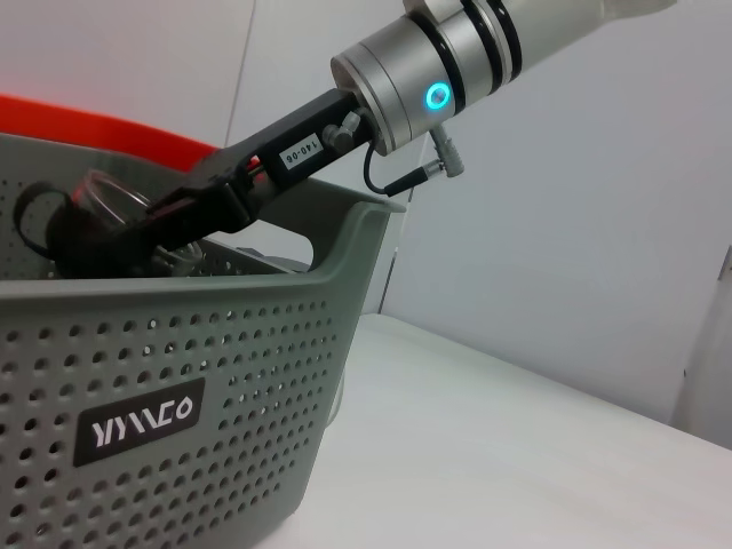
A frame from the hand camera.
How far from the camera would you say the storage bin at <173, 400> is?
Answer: 0.270 m.
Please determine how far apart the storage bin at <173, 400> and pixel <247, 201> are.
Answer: 0.117 m.
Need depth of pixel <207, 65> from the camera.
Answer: 0.571 m.
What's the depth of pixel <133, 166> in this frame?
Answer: 0.500 m.
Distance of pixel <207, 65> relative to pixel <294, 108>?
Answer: 0.127 m.
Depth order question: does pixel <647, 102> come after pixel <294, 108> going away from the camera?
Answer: Yes.
